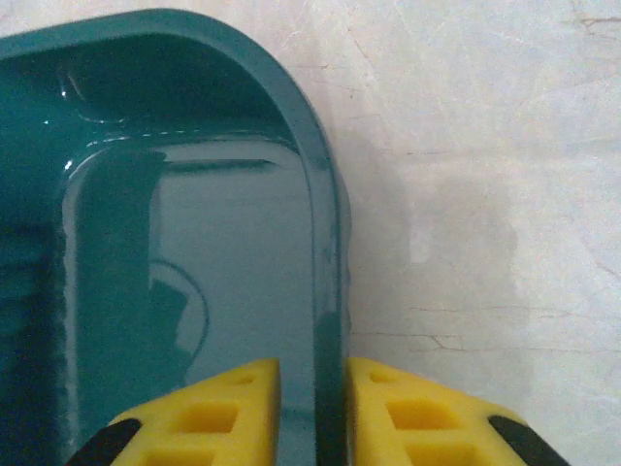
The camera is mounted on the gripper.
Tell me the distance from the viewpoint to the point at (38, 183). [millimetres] 157
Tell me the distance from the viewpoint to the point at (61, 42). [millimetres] 97
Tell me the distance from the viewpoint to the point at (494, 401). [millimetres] 125
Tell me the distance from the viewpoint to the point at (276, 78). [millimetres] 78
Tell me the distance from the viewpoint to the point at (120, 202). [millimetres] 159
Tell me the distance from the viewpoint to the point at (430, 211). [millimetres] 129
